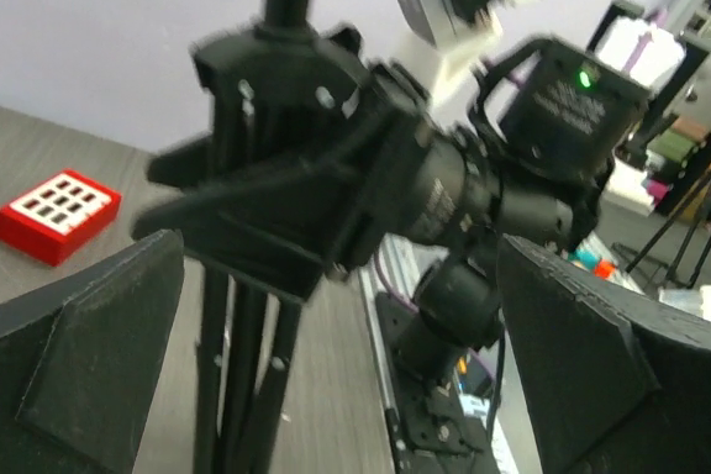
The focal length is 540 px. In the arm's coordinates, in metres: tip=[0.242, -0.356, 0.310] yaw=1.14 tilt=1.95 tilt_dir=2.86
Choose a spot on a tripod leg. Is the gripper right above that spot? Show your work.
Tripod leg: at (258, 443)
Going straight down, the gripper lands: below the image
Error right in the image ≈ 0.022 m
Error up in the image ≈ 0.074 m
Image right, in the arm's axes = (cos(yaw), sin(yaw)) = (cos(1.14), sin(1.14)) = (0.418, 0.909)
Image up, in the arm's axes = (-sin(yaw), cos(yaw)) = (-0.909, 0.418)
Move = error right × image right + error up × image up = 0.022 × (0.418, 0.909) + 0.074 × (-0.909, 0.418) = (-0.058, 0.051) m
Target = tip + move = (0.242, -0.356) + (-0.058, 0.051) = (0.184, -0.305) m
Distance to move = √((-0.058)² + 0.051²) = 0.077 m
Lined up (within 0.02 m)? 0.077 ≥ 0.02, so no
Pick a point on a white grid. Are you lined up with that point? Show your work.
White grid: at (58, 205)
Going straight down, the gripper lands: below the image
Error right in the image ≈ -0.192 m
Error up in the image ≈ 0.311 m
Image right, in the arm's axes = (cos(yaw), sin(yaw)) = (cos(1.14), sin(1.14)) = (0.418, 0.909)
Image up, in the arm's axes = (-sin(yaw), cos(yaw)) = (-0.909, 0.418)
Move = error right × image right + error up × image up = -0.192 × (0.418, 0.909) + 0.311 × (-0.909, 0.418) = (-0.363, -0.045) m
Target = tip + move = (0.242, -0.356) + (-0.363, -0.045) = (-0.121, -0.401) m
Distance to move = √((-0.363)² + (-0.045)²) = 0.366 m
Lined up (within 0.02 m)? 0.366 ≥ 0.02, so no
